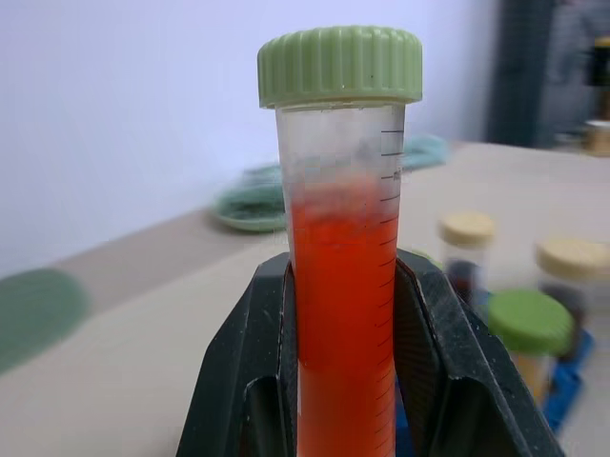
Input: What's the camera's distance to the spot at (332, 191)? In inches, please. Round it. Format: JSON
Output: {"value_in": 3}
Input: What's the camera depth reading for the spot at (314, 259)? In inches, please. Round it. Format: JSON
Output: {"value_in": 3}
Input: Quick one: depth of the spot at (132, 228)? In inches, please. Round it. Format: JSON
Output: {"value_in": 23}
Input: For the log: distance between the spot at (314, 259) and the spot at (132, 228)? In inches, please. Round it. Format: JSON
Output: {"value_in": 23}
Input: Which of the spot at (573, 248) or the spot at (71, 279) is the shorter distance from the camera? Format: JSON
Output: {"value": "spot at (573, 248)"}
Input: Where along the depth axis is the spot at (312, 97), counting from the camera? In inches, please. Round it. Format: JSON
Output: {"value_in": 3}
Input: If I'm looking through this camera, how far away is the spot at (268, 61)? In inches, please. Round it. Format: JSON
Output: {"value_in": 3}
